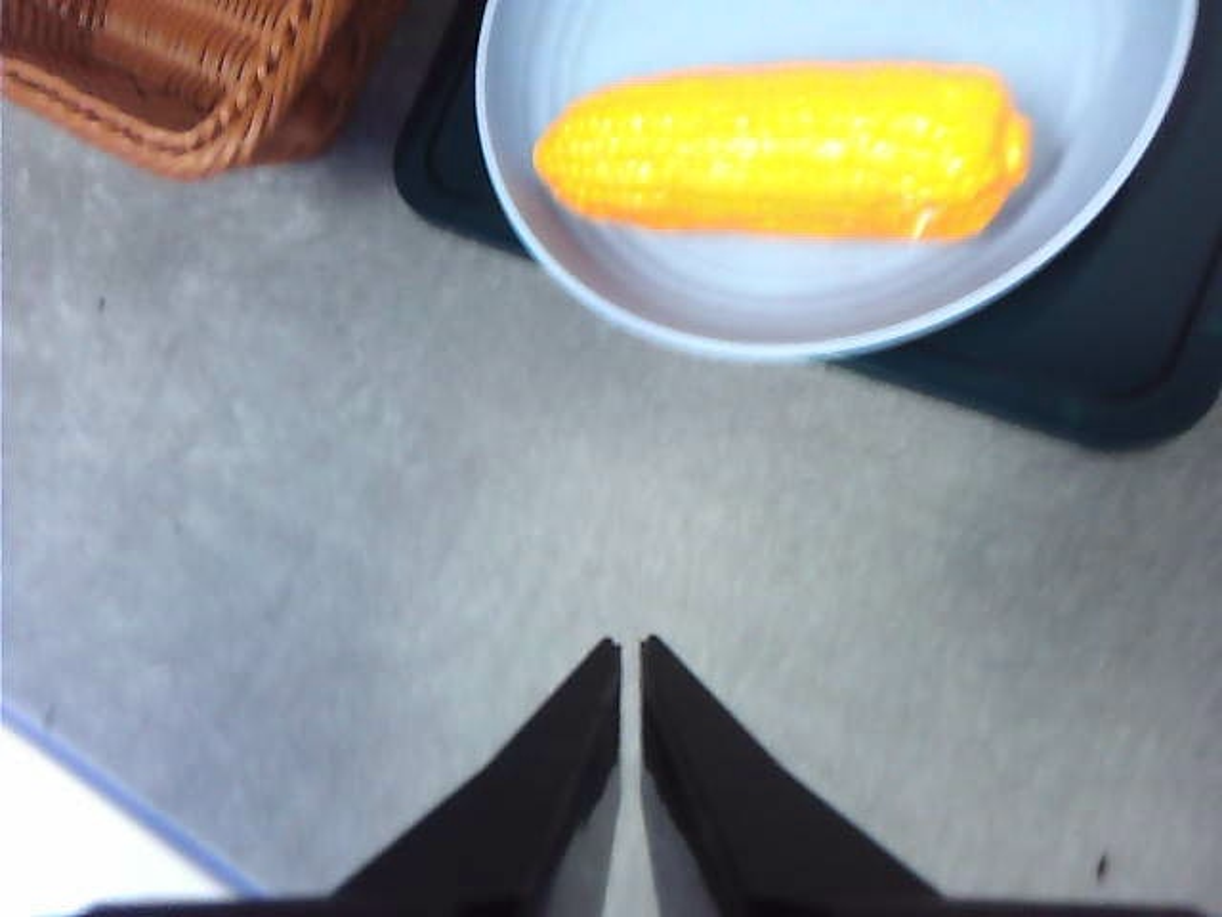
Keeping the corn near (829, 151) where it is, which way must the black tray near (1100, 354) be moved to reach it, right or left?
Left.

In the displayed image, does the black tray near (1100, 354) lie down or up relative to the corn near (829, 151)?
Down.

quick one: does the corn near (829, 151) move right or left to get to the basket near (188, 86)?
Left.

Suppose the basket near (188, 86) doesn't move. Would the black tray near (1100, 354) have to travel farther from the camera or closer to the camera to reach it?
Farther.

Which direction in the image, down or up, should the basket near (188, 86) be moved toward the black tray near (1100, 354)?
Down.

